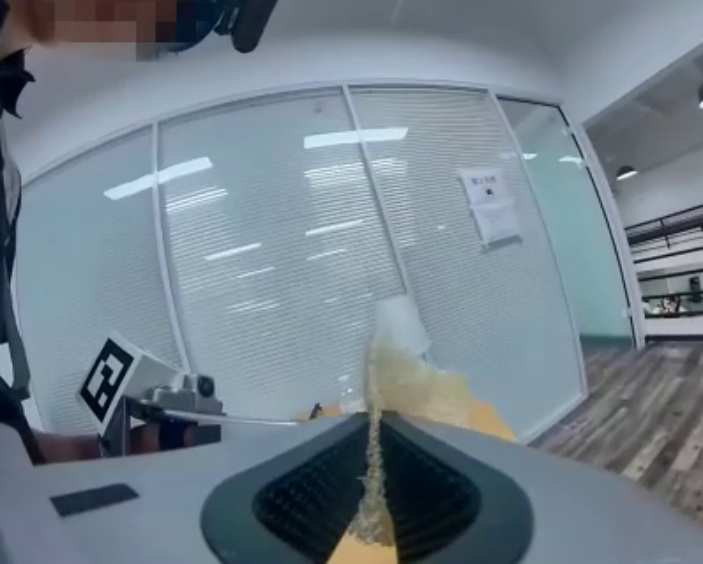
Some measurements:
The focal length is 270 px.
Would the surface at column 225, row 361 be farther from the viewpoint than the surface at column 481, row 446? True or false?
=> True
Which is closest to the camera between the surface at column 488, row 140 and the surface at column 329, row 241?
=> surface at column 329, row 241
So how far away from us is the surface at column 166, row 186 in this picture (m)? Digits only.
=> 1.22
